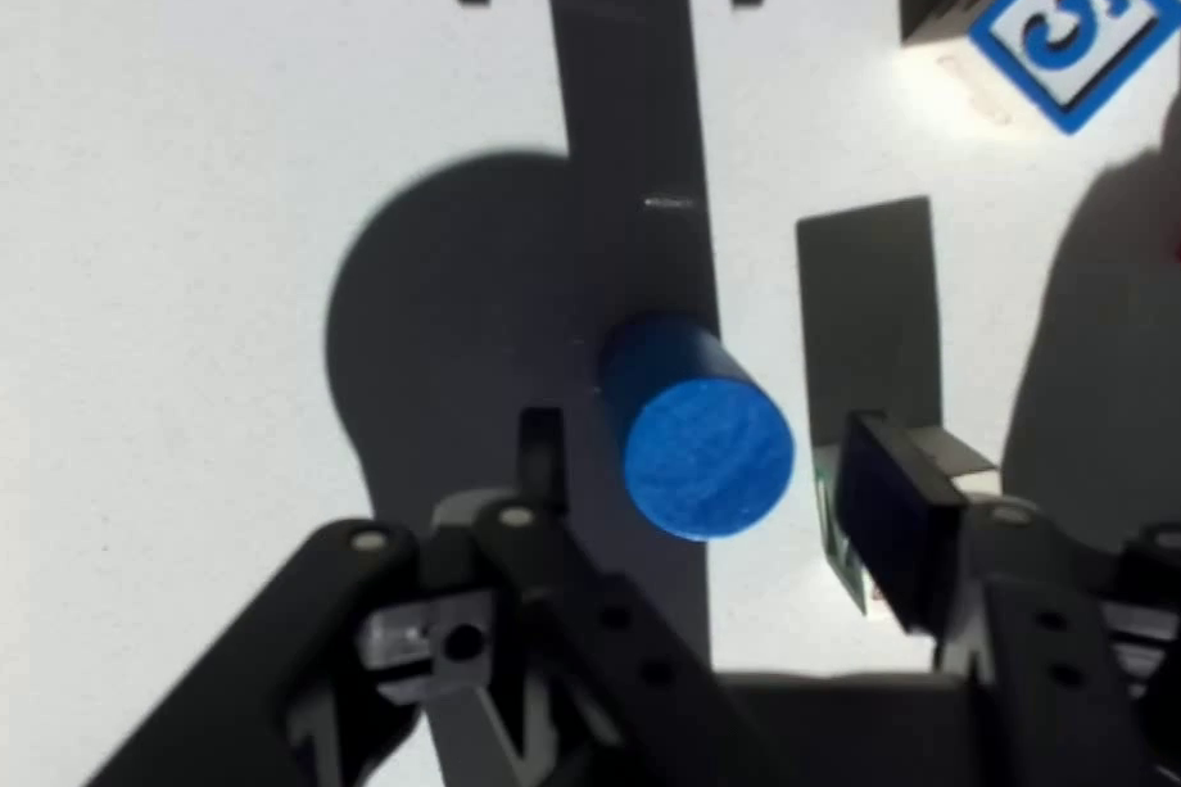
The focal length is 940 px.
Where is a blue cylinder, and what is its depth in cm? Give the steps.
Position in the image: (702, 432)
Edge pixels: (624, 481), (744, 373)
Size in the image = sqrt((744 - 624)^2 + (481 - 373)^2) = 161 px
Real size: about 2.6 cm
Distance = focal length * real size / size in the image = 940 * 2.6 / 161 = 15.2 cm
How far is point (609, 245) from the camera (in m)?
0.209
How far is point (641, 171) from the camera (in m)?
0.205
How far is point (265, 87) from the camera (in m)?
0.199
